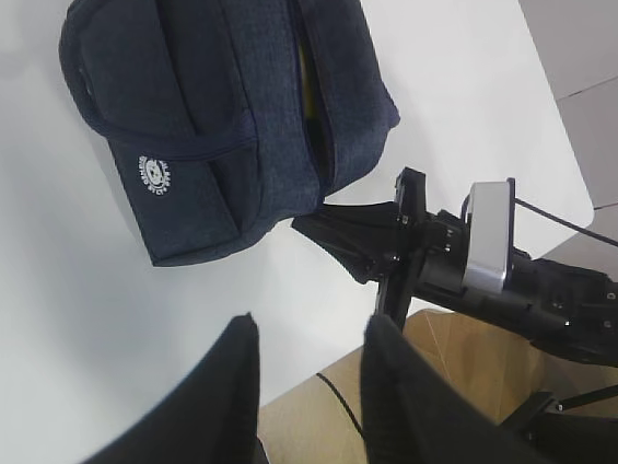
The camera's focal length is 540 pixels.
is the spot at x=482, y=82 more distant from the lens than the spot at x=86, y=356
a. No
b. Yes
b
Estimate the distance between the camera and the spot at x=34, y=85.
a. 41.4 cm
b. 25.0 cm
c. 15.1 cm
a
Please tell me the depth of the spot at x=474, y=433 as seen from the camera.
a. 16.4 cm
b. 7.5 cm
c. 35.6 cm
b
Which one is closer to the lens, the spot at x=319, y=262 or the spot at x=74, y=235, in this image?
a. the spot at x=319, y=262
b. the spot at x=74, y=235
b
is the spot at x=16, y=113 closer than 20 cm to the camera
a. No
b. Yes
a
Give an estimate of the distance between the spot at x=482, y=82 and the spot at x=16, y=113.
a. 62.7 cm
b. 30.4 cm
a
The spot at x=319, y=262 and the spot at x=86, y=356: distance?
a. 23.7 cm
b. 35.0 cm
a
Kindly provide the distance between the spot at x=34, y=85 and the spot at x=474, y=433.
a. 43.5 cm
b. 26.3 cm
a
